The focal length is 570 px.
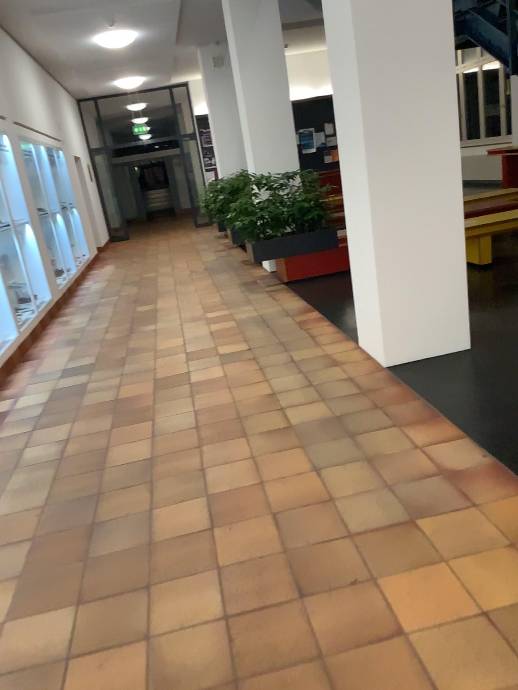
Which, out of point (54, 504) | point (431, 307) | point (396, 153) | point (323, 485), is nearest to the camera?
point (323, 485)

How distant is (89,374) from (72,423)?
2.93ft

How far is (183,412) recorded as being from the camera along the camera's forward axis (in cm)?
347

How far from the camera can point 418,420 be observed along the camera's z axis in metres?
2.91

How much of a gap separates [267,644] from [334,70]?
2.90 m

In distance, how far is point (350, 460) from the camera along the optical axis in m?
2.63

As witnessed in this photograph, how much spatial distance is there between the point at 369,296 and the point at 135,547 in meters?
2.10

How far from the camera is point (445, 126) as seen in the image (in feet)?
11.0

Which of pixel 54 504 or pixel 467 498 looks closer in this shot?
pixel 467 498

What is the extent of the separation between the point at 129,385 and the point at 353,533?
233 cm

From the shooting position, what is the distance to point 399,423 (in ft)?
9.56

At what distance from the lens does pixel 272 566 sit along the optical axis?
2.03 m

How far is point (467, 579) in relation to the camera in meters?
1.83

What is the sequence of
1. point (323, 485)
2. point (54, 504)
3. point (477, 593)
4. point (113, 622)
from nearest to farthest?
point (477, 593) → point (113, 622) → point (323, 485) → point (54, 504)

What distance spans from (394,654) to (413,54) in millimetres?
2988

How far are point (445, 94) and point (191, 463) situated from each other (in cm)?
251

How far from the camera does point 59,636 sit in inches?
74.2

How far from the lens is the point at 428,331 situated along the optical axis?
369 cm

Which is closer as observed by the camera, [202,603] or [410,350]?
[202,603]

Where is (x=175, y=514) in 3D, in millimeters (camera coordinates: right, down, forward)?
(-350, 755, 2432)

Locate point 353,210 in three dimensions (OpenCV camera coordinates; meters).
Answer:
(0.62, -0.82, 3.69)

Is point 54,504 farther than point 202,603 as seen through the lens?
Yes

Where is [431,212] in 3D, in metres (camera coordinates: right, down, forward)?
(1.06, -0.76, 3.48)
